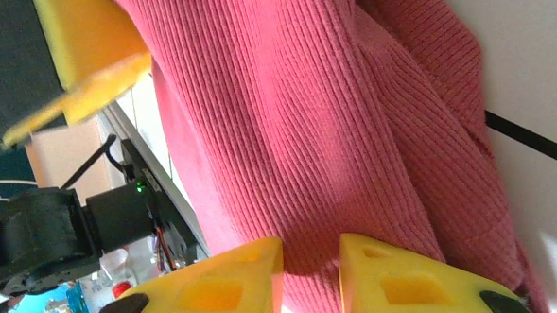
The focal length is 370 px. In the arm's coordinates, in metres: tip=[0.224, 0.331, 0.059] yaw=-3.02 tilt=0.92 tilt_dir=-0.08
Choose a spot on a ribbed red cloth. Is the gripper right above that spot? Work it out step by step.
Ribbed red cloth: at (318, 70)
Where the gripper would land: (310, 254)
Error right in the picture ≈ -0.003 m
Error up in the picture ≈ 0.046 m
Picture right, in the arm's axes = (cos(yaw), sin(yaw)) = (cos(-3.02), sin(-3.02)) = (-0.993, -0.121)
Picture up, in the arm's axes = (-sin(yaw), cos(yaw)) = (0.121, -0.993)
Move = error right × picture right + error up × picture up = -0.003 × (-0.993, -0.121) + 0.046 × (0.121, -0.993) = (0.009, -0.045) m
Target = tip + move = (0.224, 0.331) + (0.009, -0.045) = (0.233, 0.286) m
Distance to move = √(0.009² + (-0.045)²) = 0.046 m
Lined up (within 0.02 m)? 0.046 ≥ 0.02, so no
